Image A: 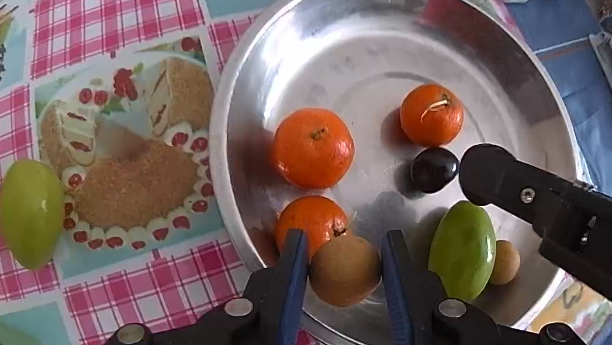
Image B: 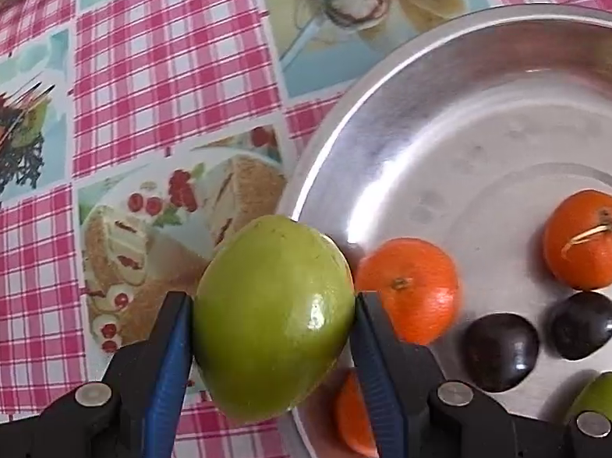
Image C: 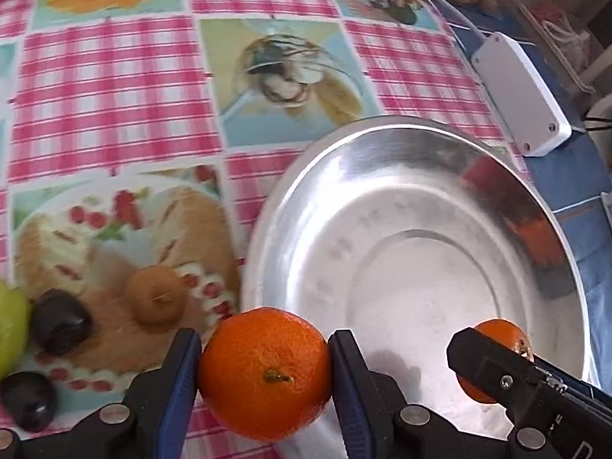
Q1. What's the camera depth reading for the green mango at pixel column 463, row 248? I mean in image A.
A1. 16.9 cm

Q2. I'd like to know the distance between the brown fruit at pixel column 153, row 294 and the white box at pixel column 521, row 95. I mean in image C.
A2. 32.6 cm

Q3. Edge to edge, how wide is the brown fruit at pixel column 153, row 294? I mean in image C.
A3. 2.7 cm

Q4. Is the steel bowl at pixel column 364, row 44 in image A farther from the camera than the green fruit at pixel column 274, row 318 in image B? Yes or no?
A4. yes

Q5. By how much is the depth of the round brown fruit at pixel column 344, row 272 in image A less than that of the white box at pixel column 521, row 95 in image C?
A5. 16.8 cm

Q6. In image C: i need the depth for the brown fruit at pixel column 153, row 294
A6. 15.8 cm

